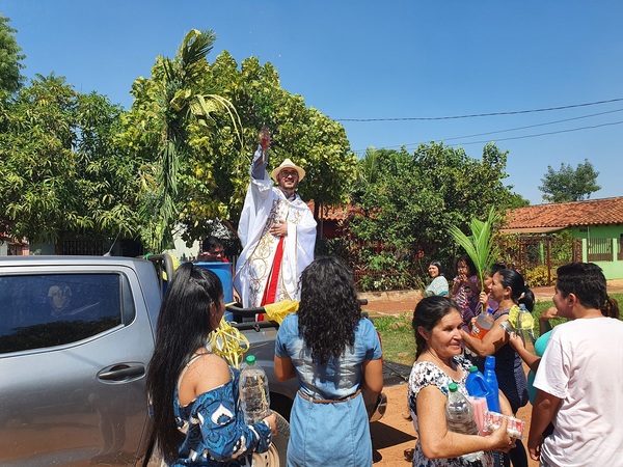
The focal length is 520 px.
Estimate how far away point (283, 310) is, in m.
3.609
